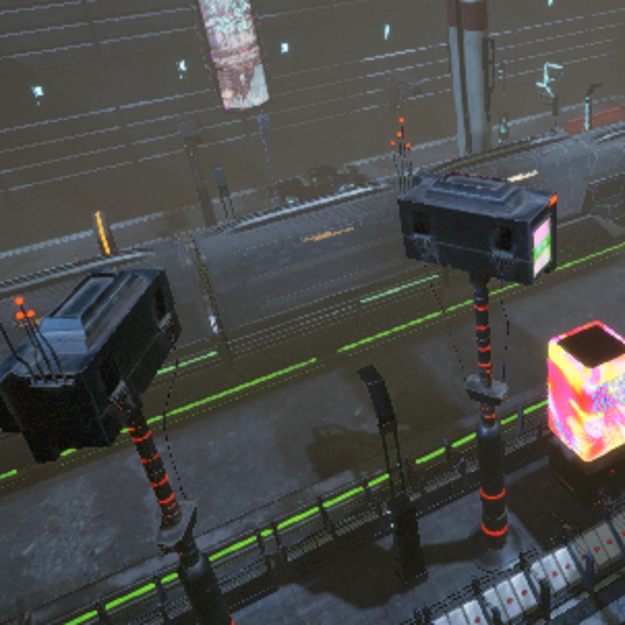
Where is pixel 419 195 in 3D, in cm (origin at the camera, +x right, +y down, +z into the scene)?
(198, -214, 1175)

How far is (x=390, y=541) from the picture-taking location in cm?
1706

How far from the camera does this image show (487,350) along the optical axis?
42.2 feet

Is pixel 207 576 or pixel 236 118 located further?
pixel 236 118

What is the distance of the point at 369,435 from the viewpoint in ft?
71.8

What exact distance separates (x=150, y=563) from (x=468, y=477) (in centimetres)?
846

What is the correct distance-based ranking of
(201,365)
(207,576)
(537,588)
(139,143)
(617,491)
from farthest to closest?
(139,143)
(201,365)
(617,491)
(537,588)
(207,576)

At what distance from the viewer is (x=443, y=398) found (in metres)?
22.6

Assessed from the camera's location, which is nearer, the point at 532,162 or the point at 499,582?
the point at 499,582

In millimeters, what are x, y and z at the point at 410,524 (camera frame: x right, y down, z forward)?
(2273, 4599, 14819)

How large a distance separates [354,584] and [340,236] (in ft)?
40.0

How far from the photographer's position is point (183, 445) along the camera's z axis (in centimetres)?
2340

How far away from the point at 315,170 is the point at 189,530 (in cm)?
2644

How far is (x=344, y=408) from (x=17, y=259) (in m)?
20.6

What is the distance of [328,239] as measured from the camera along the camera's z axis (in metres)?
24.3

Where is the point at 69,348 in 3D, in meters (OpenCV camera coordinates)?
(-3.00, 0.41, 9.40)

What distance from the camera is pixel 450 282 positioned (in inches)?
970

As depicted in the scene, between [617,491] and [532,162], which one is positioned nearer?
[617,491]

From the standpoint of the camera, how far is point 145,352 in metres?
10.5

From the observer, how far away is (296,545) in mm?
17426

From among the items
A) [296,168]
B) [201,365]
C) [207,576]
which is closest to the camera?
[207,576]

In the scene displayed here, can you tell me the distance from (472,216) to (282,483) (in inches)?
498

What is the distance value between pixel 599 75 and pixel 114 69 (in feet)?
103
